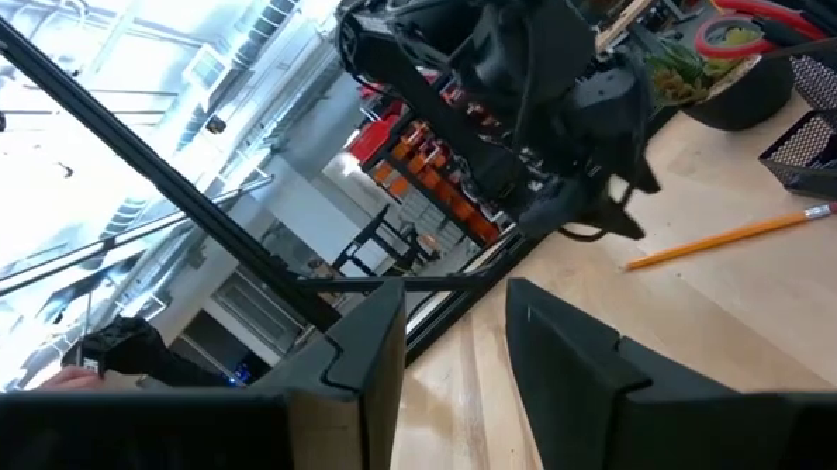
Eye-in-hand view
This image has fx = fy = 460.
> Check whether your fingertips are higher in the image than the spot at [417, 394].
yes
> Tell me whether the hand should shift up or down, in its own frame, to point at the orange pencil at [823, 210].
down
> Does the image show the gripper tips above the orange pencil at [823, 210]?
no
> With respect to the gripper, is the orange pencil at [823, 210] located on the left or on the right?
right
